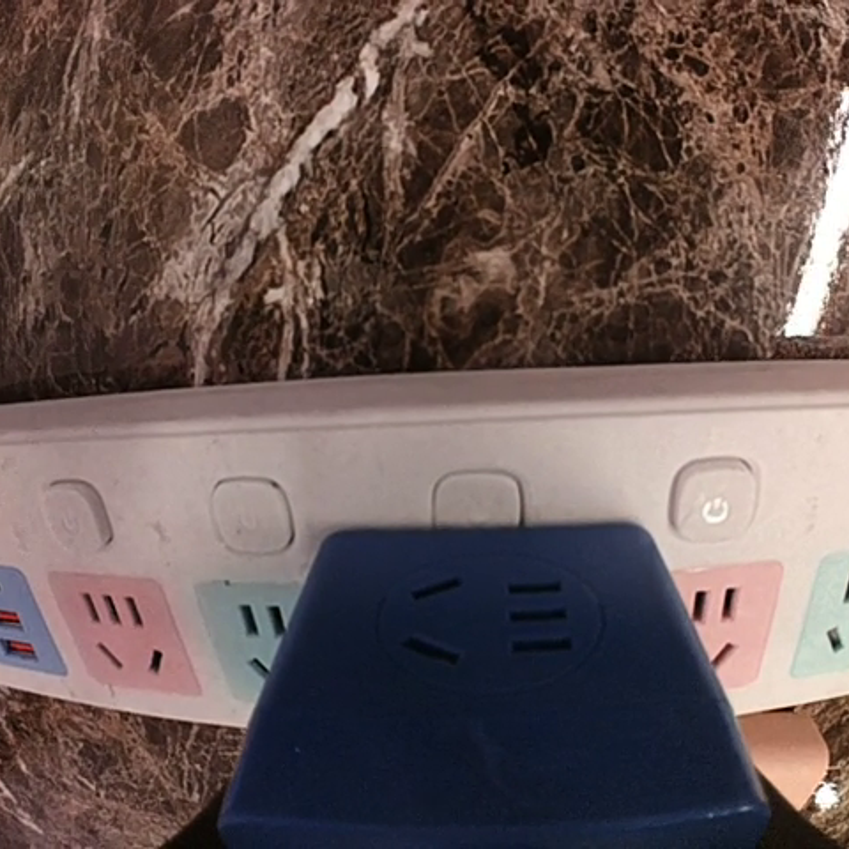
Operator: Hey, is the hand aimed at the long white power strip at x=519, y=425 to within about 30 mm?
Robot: No
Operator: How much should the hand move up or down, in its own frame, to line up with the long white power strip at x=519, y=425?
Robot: Up by 48 mm
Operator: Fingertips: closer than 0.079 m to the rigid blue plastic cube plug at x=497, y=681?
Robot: Yes
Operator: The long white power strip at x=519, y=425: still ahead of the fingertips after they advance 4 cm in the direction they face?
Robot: No
